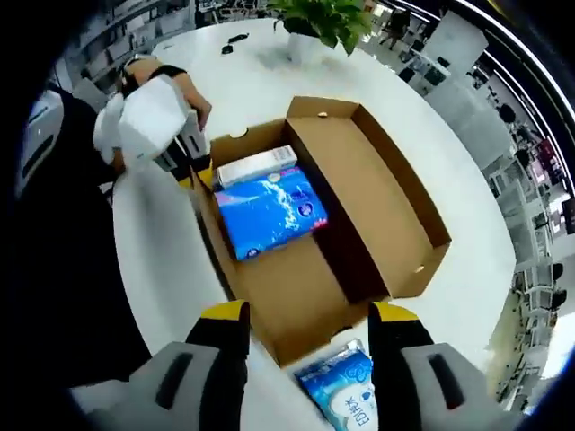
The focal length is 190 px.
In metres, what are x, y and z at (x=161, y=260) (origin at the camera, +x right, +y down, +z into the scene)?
(-0.230, 0.069, 0.251)

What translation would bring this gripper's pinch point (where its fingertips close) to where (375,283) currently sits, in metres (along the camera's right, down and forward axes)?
(0.085, 0.025, 0.088)

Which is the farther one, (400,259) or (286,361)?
(400,259)

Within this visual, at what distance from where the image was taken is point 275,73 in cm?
46.3

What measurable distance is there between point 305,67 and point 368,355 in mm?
811

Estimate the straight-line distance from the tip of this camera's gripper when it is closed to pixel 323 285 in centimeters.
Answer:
16.1

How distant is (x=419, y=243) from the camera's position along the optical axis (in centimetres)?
26.1

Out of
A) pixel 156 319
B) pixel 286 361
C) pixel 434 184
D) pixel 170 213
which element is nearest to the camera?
pixel 286 361

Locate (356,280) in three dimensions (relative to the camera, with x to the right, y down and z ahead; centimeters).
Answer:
(8.1, 8.6, 25.0)

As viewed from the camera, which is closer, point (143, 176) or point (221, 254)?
point (221, 254)

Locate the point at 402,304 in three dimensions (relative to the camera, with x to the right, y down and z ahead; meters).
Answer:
(0.189, 0.156, 0.284)

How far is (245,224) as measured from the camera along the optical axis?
0.23 meters

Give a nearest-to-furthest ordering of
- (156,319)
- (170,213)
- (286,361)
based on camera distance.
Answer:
(286,361) < (156,319) < (170,213)

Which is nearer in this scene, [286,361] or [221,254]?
[286,361]

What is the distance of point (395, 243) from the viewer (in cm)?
24.1

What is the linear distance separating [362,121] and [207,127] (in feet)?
1.07

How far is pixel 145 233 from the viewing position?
0.26m

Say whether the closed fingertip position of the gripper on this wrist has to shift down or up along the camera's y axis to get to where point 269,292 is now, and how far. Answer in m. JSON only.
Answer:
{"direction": "down", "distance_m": 0.052}

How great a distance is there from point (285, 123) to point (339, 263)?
0.767 ft

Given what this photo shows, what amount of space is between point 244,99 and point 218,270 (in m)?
0.41

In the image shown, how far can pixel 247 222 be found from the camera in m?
0.24

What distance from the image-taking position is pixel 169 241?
10.38 inches

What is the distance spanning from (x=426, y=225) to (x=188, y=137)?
0.38 meters

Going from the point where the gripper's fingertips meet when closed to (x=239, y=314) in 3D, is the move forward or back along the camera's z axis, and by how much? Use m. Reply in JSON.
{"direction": "back", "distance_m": 0.041}

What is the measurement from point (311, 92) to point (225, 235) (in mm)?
445

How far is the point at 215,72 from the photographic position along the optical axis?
0.44 m

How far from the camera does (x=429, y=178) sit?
0.41 meters
